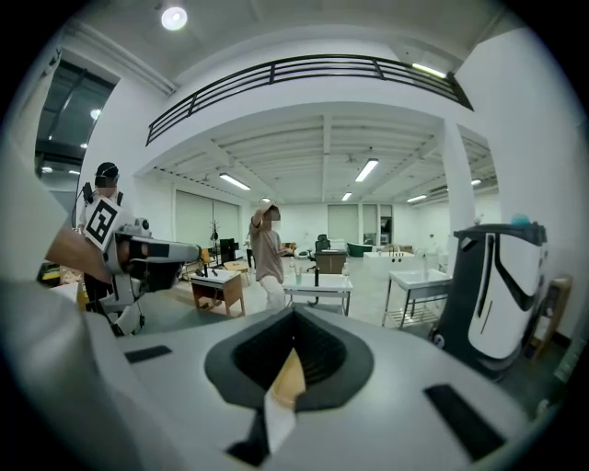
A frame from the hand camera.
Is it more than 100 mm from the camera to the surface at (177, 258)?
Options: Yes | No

Yes

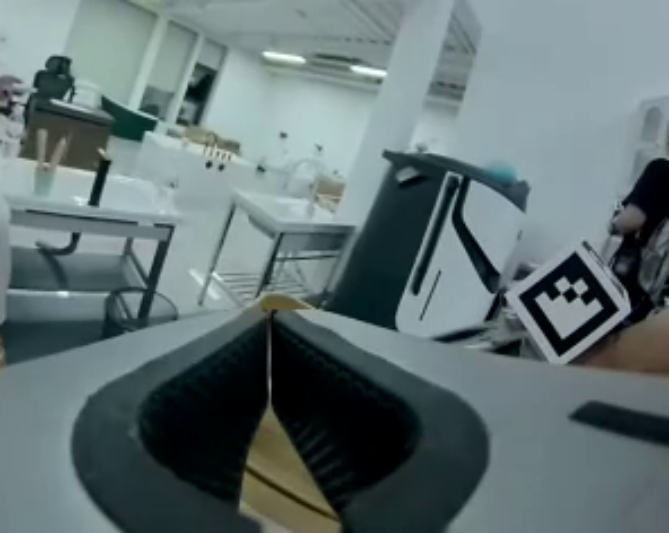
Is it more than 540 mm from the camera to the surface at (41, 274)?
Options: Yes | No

Yes

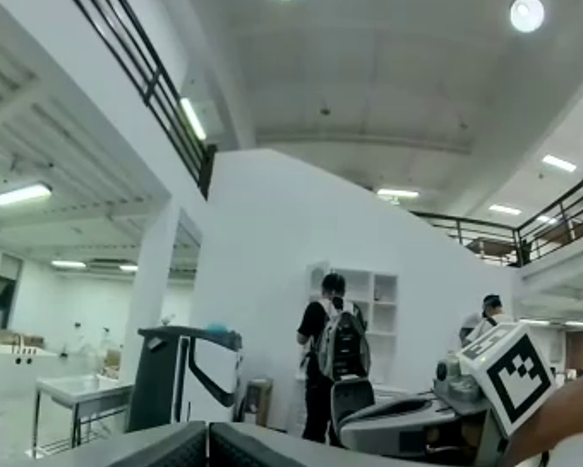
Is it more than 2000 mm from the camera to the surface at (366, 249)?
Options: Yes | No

Yes

